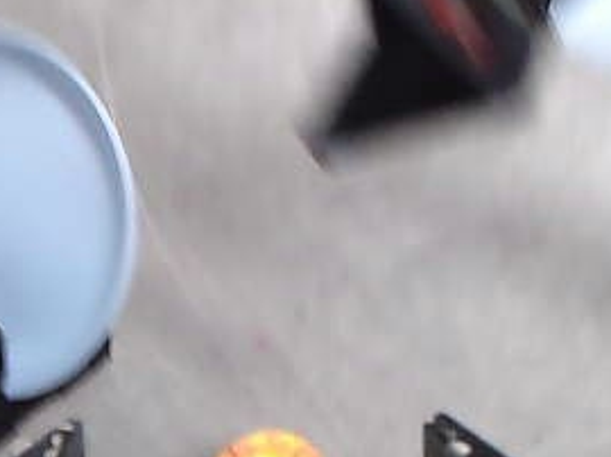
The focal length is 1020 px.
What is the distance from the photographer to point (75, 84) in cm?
54.9

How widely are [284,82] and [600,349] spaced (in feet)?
1.146

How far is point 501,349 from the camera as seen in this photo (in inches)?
26.42

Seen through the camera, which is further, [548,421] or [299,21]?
[299,21]

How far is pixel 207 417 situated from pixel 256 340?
0.069 meters

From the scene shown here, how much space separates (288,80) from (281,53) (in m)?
0.043

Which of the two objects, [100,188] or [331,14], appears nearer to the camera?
[100,188]

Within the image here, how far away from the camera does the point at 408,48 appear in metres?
0.329

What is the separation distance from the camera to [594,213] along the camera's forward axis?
788mm

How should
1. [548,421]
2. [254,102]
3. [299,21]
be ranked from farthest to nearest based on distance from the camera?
[299,21] → [254,102] → [548,421]

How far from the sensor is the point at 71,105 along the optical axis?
0.558m

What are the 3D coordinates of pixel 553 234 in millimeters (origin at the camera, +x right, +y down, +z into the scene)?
(181, 4, 764)

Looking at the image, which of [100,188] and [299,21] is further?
[299,21]

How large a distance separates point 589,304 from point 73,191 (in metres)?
0.363

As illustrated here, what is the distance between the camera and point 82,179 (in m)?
0.557

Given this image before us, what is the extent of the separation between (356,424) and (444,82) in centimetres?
32.9

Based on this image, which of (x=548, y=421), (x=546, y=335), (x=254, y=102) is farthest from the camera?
(x=254, y=102)

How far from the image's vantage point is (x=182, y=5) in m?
0.945

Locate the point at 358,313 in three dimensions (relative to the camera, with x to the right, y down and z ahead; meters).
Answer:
(0.035, 0.056, 0.681)

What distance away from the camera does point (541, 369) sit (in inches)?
26.05

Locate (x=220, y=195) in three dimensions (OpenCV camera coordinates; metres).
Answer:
(-0.063, -0.024, 0.754)

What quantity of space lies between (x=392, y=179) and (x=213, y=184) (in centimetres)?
13.8

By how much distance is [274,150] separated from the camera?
0.801 metres
